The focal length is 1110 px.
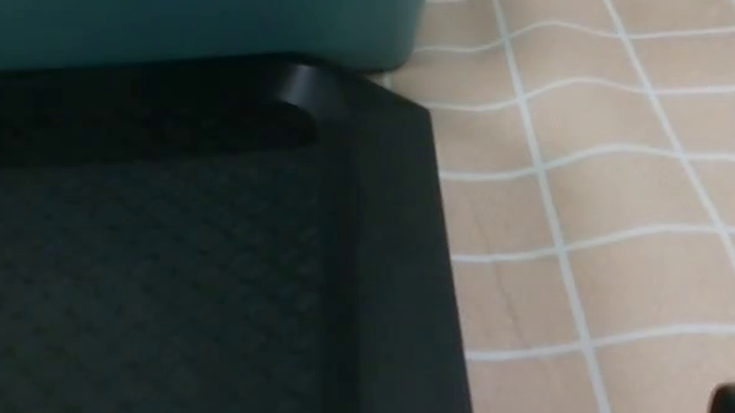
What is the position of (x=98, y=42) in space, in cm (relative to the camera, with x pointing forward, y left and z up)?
(40.0, 9.7, 5.9)

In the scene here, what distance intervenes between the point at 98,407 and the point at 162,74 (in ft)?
0.46

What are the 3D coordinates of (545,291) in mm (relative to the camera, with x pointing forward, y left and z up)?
(324, -52, -25)

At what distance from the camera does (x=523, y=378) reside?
299 mm

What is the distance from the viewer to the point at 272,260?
1.111 ft

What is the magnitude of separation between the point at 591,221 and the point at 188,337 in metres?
0.13

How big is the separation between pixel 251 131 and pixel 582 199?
4.60 inches

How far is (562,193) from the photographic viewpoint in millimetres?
357

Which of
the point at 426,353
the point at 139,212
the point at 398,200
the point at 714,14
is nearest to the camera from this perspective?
the point at 426,353

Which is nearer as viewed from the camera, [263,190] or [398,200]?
[398,200]

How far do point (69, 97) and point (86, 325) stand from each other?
107 millimetres

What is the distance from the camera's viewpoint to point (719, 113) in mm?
386

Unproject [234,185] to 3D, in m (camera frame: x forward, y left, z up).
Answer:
(0.370, 0.044, 0.007)

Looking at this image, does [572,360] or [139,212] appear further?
[139,212]

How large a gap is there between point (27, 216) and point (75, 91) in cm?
5.5

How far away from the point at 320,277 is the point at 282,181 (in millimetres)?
50

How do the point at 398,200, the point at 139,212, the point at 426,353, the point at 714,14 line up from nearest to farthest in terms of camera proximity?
the point at 426,353, the point at 398,200, the point at 139,212, the point at 714,14

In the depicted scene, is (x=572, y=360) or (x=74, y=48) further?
(x=74, y=48)

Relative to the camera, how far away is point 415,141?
13.08 inches

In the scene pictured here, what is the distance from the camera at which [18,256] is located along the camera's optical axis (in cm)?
34.8

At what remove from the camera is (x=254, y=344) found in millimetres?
312

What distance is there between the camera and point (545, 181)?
1.188ft

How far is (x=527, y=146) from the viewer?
377mm
